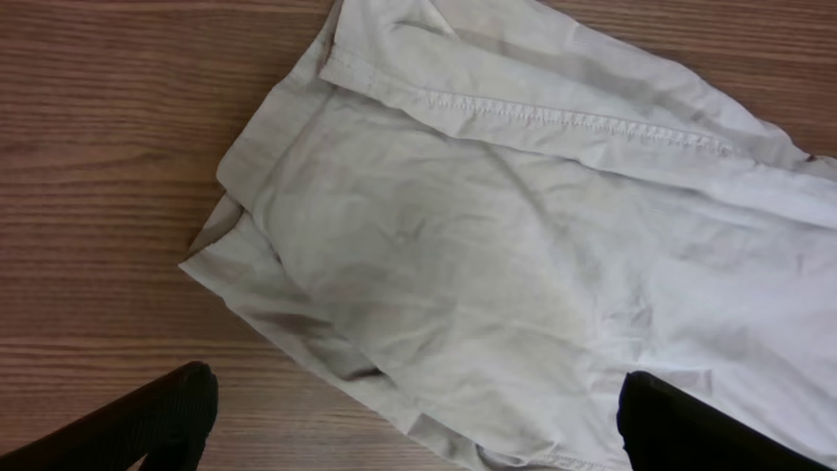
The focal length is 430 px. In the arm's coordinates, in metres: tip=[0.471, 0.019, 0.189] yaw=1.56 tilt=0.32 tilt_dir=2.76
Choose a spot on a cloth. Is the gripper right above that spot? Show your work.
Cloth: pixel (530, 224)
Spot straight below the gripper: (384, 242)
Error right in the image ≈ 0.101 m
Error up in the image ≈ 0.011 m
Image right, in the arm's axes = (cos(yaw), sin(yaw)) = (cos(1.56), sin(1.56)) = (0.011, 1.000)
Image up, in the arm's axes = (-sin(yaw), cos(yaw)) = (-1.000, 0.011)
Move = error right × image right + error up × image up = 0.101 × (0.011, 1.000) + 0.011 × (-1.000, 0.011) = (-0.010, 0.101) m
Target = tip + move = (0.471, 0.019) + (-0.010, 0.101) = (0.461, 0.120) m
Distance to move = √((-0.010)² + 0.101²) = 0.101 m
Lined up (within 0.02 m)? 0.101 ≥ 0.02, so no
